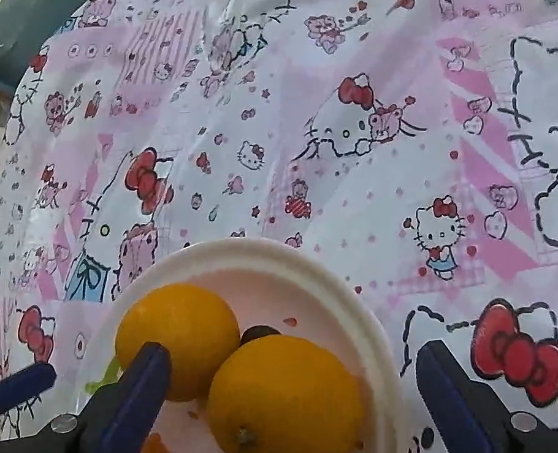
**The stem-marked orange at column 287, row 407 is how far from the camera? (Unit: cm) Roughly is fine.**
About 12 centimetres

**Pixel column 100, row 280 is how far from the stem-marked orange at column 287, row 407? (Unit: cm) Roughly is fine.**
About 19 centimetres

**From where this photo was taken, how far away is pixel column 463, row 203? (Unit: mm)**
About 161 millimetres

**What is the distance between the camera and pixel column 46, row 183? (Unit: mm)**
About 333 millimetres

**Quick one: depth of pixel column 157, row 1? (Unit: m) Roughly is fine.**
About 0.39 metres

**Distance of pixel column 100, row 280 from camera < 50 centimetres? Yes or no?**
Yes

